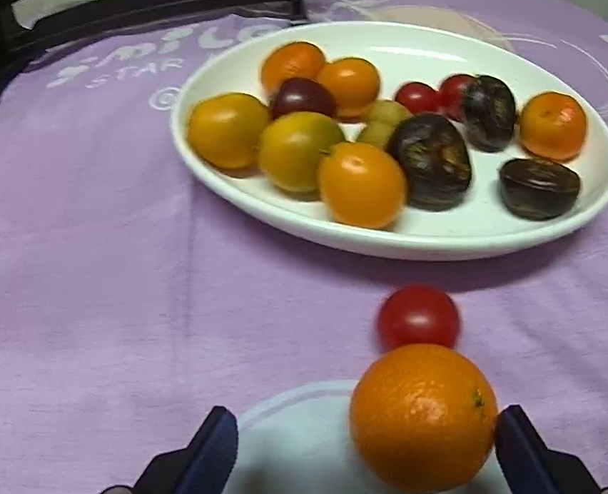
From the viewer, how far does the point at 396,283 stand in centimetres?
17.8

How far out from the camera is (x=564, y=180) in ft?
0.570

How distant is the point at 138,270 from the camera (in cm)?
18.9

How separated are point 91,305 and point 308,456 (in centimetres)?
11.4

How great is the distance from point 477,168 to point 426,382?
0.154 meters

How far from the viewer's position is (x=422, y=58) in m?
0.309

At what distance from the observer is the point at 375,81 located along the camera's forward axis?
24.2 cm

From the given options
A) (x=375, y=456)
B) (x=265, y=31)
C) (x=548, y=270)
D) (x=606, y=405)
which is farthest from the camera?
(x=265, y=31)

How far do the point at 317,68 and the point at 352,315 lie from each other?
0.532ft

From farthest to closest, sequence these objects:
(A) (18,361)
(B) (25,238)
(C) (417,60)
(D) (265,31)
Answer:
1. (D) (265,31)
2. (C) (417,60)
3. (B) (25,238)
4. (A) (18,361)

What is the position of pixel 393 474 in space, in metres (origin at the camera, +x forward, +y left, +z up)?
(0.103, -0.022, -0.060)

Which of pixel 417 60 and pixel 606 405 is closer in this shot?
pixel 606 405

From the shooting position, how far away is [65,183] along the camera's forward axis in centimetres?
24.0

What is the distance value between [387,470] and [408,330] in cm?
4.9

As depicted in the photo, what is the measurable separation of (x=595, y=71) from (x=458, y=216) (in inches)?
11.01

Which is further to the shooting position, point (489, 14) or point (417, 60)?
point (489, 14)

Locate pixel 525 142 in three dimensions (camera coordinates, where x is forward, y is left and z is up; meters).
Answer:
(0.229, -0.127, 0.065)

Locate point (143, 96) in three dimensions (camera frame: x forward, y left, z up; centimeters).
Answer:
(30.0, 12.2, 11.3)

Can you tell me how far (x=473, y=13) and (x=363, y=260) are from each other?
36.3 centimetres

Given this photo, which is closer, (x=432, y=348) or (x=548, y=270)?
(x=432, y=348)

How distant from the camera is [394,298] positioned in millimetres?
146

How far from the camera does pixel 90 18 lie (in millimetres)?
388

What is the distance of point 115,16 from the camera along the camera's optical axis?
1.283ft
